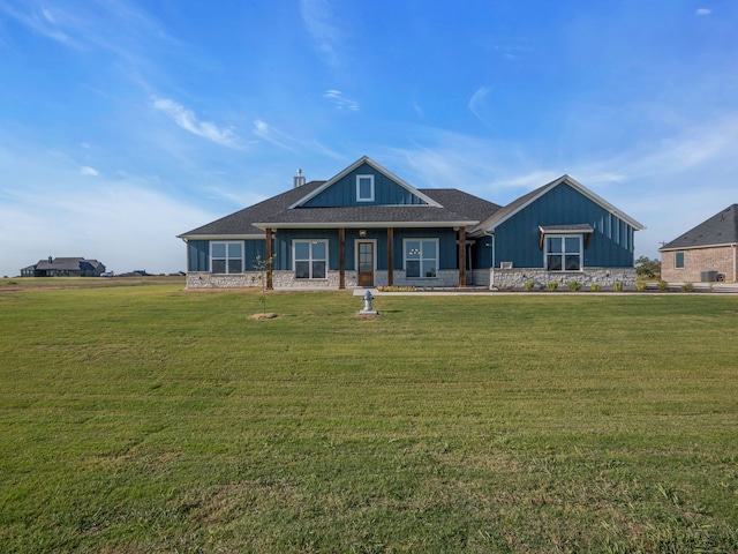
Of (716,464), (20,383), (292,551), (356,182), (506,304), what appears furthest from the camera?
(356,182)

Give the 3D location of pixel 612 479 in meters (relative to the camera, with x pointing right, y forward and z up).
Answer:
(2.13, 3.58, -1.76)

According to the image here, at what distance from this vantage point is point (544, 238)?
18.9 m

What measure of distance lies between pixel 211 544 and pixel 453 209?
23224 millimetres

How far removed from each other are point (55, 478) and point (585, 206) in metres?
20.6

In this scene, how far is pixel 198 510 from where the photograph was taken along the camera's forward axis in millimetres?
3197

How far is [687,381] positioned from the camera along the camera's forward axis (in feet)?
20.6

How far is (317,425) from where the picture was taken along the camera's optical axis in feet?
15.8

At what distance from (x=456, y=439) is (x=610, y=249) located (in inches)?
712

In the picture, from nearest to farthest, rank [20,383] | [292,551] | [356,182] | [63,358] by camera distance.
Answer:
[292,551]
[20,383]
[63,358]
[356,182]

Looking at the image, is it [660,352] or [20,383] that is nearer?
[20,383]

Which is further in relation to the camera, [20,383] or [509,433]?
[20,383]

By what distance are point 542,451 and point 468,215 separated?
20.7 meters

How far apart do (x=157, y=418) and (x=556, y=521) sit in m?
4.46

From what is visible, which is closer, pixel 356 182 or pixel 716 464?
pixel 716 464

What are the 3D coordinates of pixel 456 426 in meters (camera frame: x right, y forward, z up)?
(1.01, 4.75, -1.73)

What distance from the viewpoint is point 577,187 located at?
61.9 feet

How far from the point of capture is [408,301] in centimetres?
1378

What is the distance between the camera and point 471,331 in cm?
926

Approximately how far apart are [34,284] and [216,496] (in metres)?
33.5

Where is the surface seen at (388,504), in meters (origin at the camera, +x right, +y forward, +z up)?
(0.15, 3.24, -1.80)

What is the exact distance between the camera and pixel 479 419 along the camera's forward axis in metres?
4.93

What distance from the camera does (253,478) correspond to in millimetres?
3646
